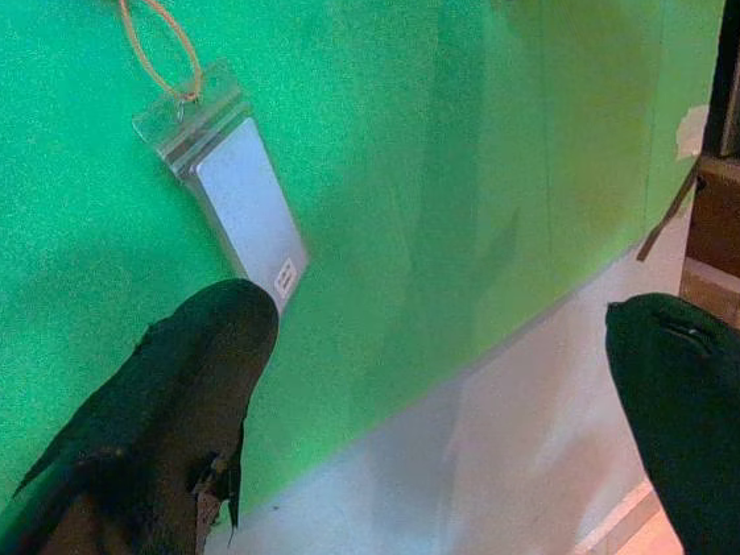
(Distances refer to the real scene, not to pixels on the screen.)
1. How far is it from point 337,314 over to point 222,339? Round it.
22 centimetres.
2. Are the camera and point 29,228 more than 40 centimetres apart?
No.
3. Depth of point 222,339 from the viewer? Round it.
8 centimetres.
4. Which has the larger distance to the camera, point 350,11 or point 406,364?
Point 406,364.
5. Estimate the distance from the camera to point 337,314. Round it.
30 centimetres.
